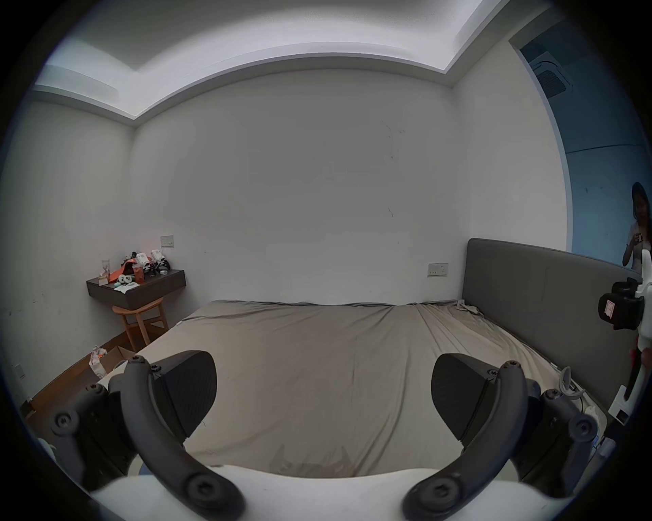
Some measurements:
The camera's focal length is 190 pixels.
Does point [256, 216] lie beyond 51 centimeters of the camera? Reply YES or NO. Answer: YES
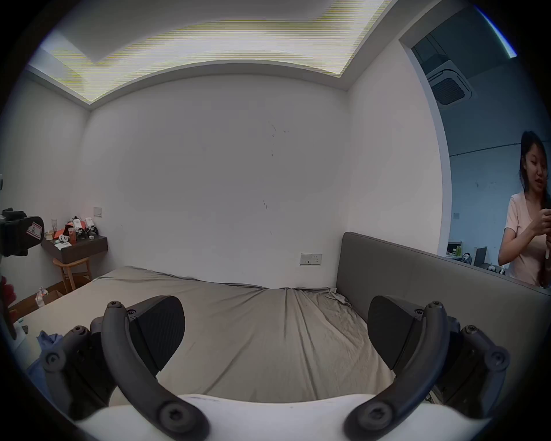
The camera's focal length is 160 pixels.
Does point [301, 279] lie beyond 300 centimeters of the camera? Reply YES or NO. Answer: NO
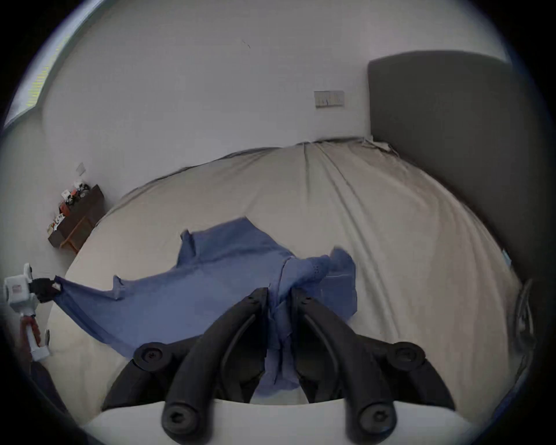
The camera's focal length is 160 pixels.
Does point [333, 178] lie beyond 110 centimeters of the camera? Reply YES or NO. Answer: NO
